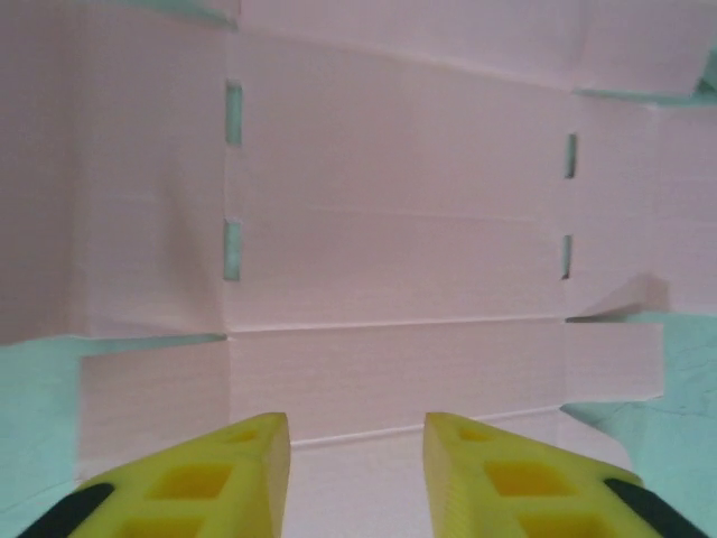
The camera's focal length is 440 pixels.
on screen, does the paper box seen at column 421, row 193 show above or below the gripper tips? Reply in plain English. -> The paper box seen at column 421, row 193 appears above the gripper tips in the image.
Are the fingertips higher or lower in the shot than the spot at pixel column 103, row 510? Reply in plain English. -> In the shot, the fingertips appear higher than the spot at pixel column 103, row 510.
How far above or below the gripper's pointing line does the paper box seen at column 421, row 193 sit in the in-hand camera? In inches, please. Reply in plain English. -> Looks like 1.0 inches up.
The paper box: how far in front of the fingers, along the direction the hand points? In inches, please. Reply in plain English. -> Close to 3.8 inches.
